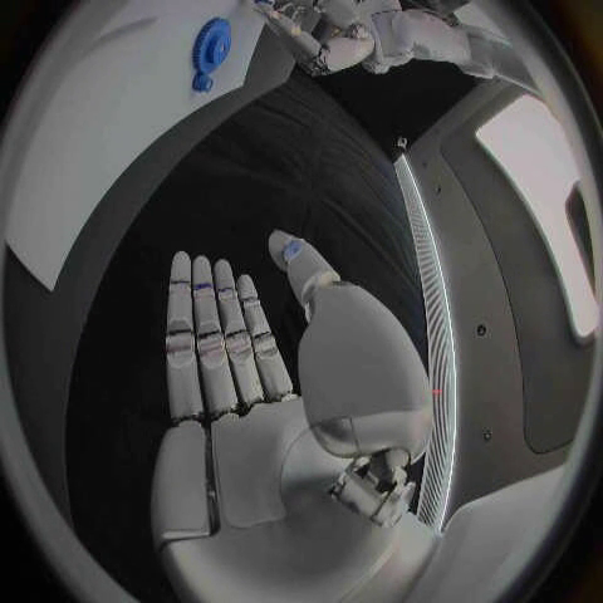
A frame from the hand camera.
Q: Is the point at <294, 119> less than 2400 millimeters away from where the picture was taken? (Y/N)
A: Y
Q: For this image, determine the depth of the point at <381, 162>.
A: It's roughly 2044 millimeters from the lens.
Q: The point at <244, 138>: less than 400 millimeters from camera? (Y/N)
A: N
